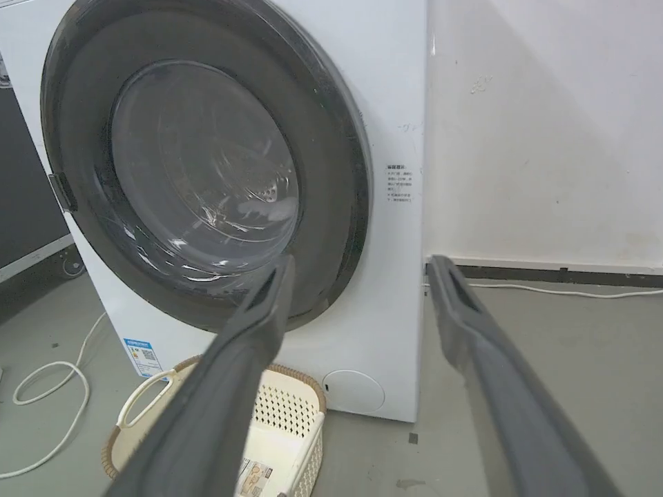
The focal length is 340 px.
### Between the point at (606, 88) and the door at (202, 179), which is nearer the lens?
That would be the door at (202, 179).

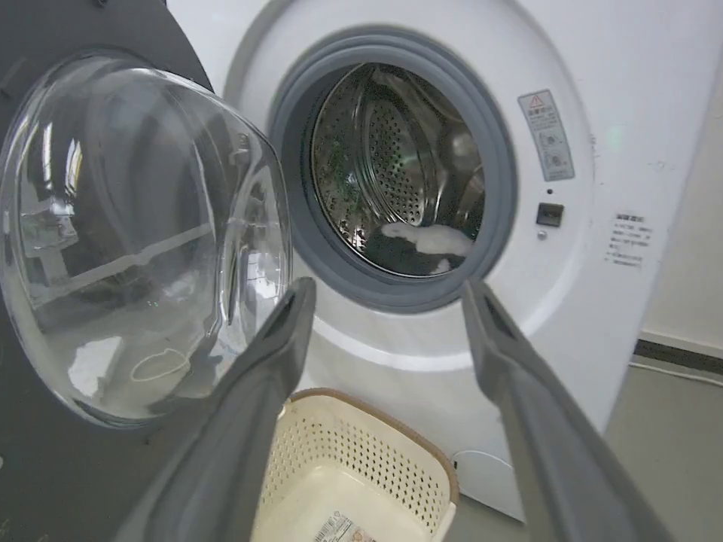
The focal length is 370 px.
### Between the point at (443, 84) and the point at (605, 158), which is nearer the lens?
That would be the point at (605, 158).

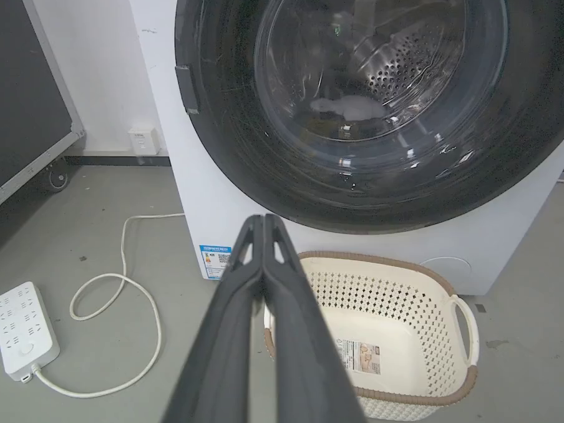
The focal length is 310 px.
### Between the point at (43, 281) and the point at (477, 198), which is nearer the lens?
That would be the point at (477, 198).

